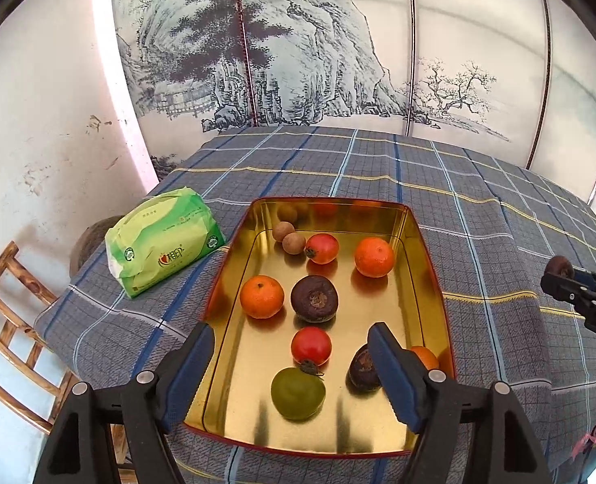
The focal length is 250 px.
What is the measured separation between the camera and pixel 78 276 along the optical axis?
26.3 centimetres

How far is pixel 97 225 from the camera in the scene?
0.717 metres

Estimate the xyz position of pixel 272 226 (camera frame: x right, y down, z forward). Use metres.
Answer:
(-0.030, -0.019, 0.295)

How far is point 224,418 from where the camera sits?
14.7cm

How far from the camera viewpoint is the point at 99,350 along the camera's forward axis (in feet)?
0.548

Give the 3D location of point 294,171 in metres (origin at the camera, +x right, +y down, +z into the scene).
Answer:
(-0.005, -0.122, 0.424)

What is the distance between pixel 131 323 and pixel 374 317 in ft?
0.750

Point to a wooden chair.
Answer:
(5, 329)

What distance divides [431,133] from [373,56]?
304mm

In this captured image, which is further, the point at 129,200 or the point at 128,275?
the point at 129,200

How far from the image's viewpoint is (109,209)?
0.781m

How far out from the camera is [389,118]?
680 millimetres

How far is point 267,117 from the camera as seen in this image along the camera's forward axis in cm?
74.0

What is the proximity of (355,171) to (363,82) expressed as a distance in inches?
16.63

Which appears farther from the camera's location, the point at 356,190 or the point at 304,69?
the point at 304,69

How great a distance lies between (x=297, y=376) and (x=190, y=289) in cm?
13.8

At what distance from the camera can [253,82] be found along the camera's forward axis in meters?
0.656

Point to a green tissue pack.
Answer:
(163, 246)

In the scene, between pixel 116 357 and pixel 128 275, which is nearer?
pixel 116 357

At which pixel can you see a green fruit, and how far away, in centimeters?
(298, 393), 13.7 centimeters
